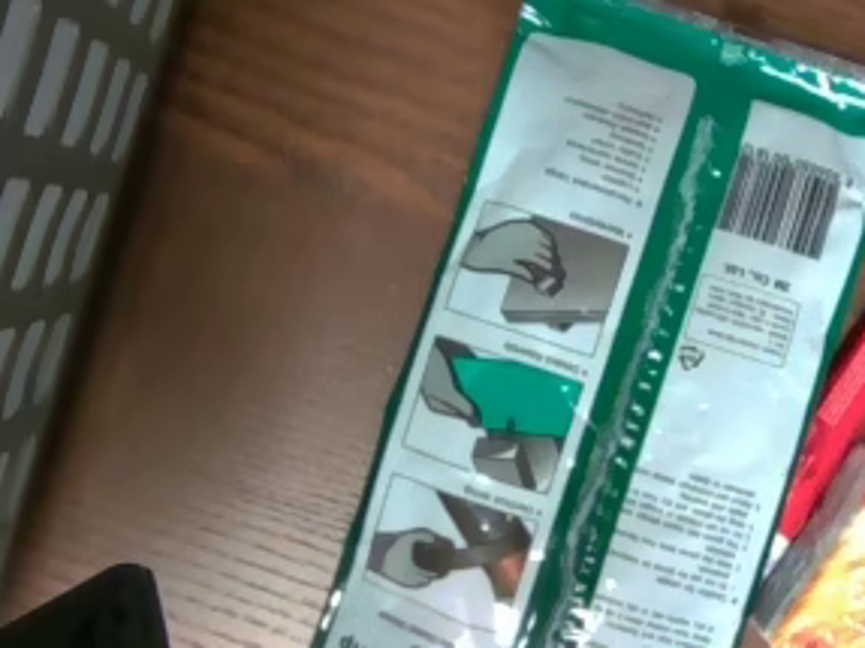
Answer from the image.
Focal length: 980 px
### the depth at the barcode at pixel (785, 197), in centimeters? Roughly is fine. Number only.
33

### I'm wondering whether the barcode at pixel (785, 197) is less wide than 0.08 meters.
Yes

